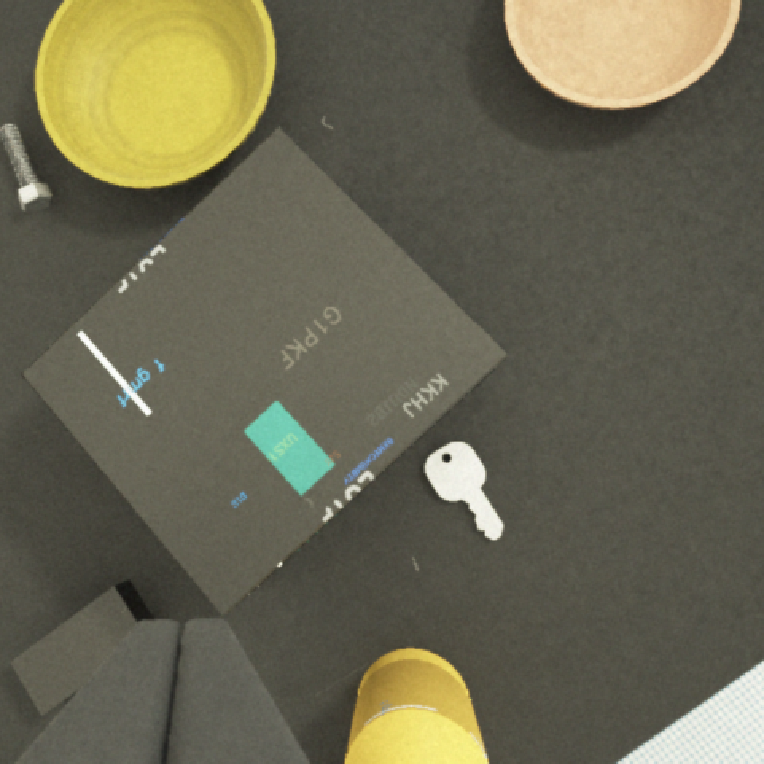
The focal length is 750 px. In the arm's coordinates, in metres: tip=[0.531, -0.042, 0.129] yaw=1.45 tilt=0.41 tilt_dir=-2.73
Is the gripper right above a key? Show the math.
Key: at (463, 484)
Spot straight below the gripper: (272, 567)
Error right in the image ≈ 0.064 m
Error up in the image ≈ 0.023 m
Image right, in the arm's axes = (cos(yaw), sin(yaw)) = (cos(1.45), sin(1.45)) = (0.121, 0.993)
Image up, in the arm's axes = (-sin(yaw), cos(yaw)) = (-0.993, 0.121)
Move = error right × image right + error up × image up = 0.064 × (0.121, 0.993) + 0.023 × (-0.993, 0.121) = (-0.015, 0.066) m
Target = tip + move = (0.531, -0.042) + (-0.015, 0.066) = (0.516, 0.024) m
Distance to move = √((-0.015)² + 0.066²) = 0.068 m
Lined up (within 0.02 m)? 0.068 ≥ 0.02, so no
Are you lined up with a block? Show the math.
Block: at (78, 647)
Spot straight below the gripper: (272, 567)
Error right in the image ≈ -0.085 m
Error up in the image ≈ -0.038 m
Image right, in the arm's axes = (cos(yaw), sin(yaw)) = (cos(1.45), sin(1.45)) = (0.121, 0.993)
Image up, in the arm's axes = (-sin(yaw), cos(yaw)) = (-0.993, 0.121)
Move = error right × image right + error up × image up = -0.085 × (0.121, 0.993) + (-0.038) × (-0.993, 0.121) = (0.027, -0.089) m
Target = tip + move = (0.531, -0.042) + (0.027, -0.089) = (0.558, -0.131) m
Distance to move = √(0.027² + (-0.089)²) = 0.093 m
Lined up (within 0.02 m)? 0.093 ≥ 0.02, so no
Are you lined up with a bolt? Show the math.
Bolt: at (24, 171)
Spot straight below the gripper: (272, 567)
Error right in the image ≈ -0.115 m
Error up in the image ≈ 0.159 m
Image right, in the arm's axes = (cos(yaw), sin(yaw)) = (cos(1.45), sin(1.45)) = (0.121, 0.993)
Image up, in the arm's axes = (-sin(yaw), cos(yaw)) = (-0.993, 0.121)
Move = error right × image right + error up × image up = -0.115 × (0.121, 0.993) + 0.159 × (-0.993, 0.121) = (-0.172, -0.095) m
Target = tip + move = (0.531, -0.042) + (-0.172, -0.095) = (0.359, -0.137) m
Distance to move = √((-0.172)² + (-0.095)²) = 0.196 m
Lined up (within 0.02 m)? 0.196 ≥ 0.02, so no
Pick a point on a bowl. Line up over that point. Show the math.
Bowl: at (155, 85)
Spot straight below the gripper: (272, 567)
Error right in the image ≈ -0.058 m
Error up in the image ≈ 0.195 m
Image right, in the arm's axes = (cos(yaw), sin(yaw)) = (cos(1.45), sin(1.45)) = (0.121, 0.993)
Image up, in the arm's axes = (-sin(yaw), cos(yaw)) = (-0.993, 0.121)
Move = error right × image right + error up × image up = -0.058 × (0.121, 0.993) + 0.195 × (-0.993, 0.121) = (-0.201, -0.034) m
Target = tip + move = (0.531, -0.042) + (-0.201, -0.034) = (0.330, -0.076) m
Distance to move = √((-0.201)² + (-0.034)²) = 0.204 m
Lined up before the move (within 0.02 m)? 0.204 ≥ 0.02, so no
